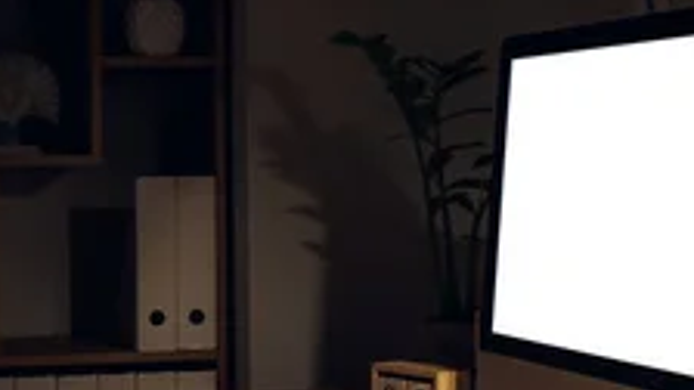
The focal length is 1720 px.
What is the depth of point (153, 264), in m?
3.014
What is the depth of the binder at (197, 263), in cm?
303.7
